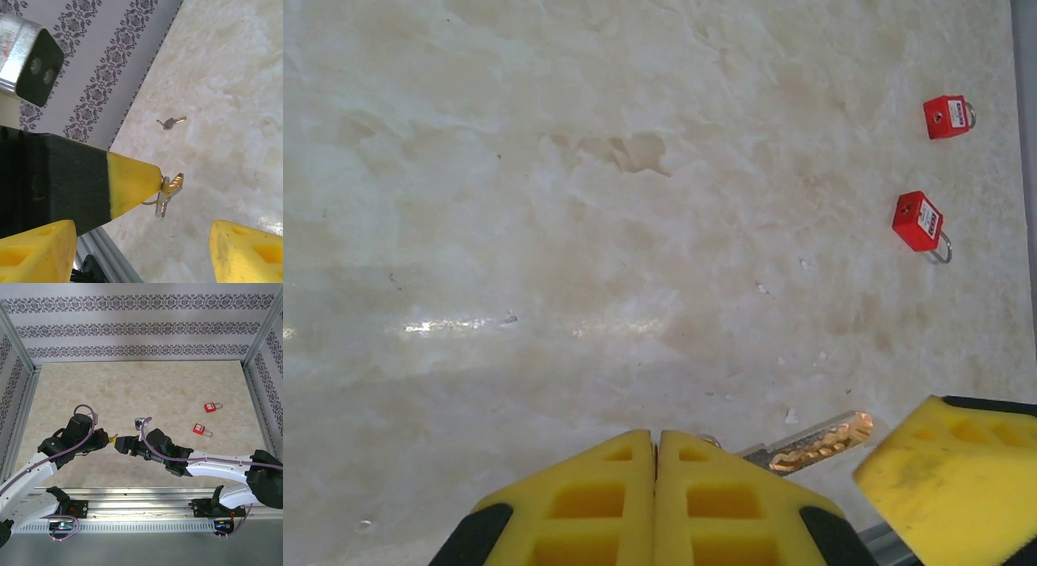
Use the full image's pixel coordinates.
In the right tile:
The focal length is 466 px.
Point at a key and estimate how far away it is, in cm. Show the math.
Position in the image: (809, 442)
Edge pixels: (802, 430), (814, 462)
Apparent size = √((814 − 802)² + (462 − 430)²) = 34 px
True size ≈ 2.7 cm
Depth = focal length × true size ÷ apparent size = 466 × 2.7 ÷ 34 = 37.0 cm
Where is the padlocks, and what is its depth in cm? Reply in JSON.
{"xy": [920, 221], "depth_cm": 41.7}
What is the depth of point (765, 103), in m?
0.348
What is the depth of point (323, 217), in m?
0.197
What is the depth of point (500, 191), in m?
0.238
